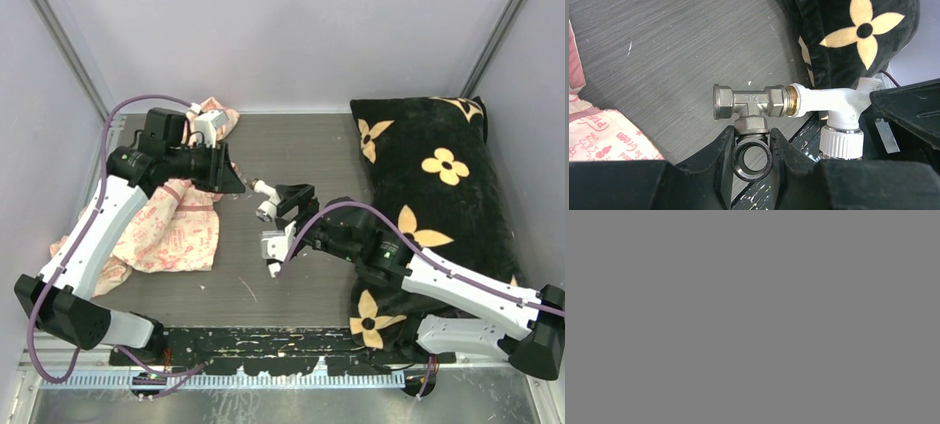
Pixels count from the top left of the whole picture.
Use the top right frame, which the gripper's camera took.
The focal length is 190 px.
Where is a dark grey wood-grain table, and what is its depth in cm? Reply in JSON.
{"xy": [656, 57], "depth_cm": 34.4}
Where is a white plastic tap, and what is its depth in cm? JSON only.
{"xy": [831, 103], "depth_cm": 15.8}
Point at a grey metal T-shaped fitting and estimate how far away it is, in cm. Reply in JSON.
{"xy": [746, 102], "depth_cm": 13.4}
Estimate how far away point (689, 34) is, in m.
0.371
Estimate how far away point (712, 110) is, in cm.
40.1
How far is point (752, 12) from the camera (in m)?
0.437
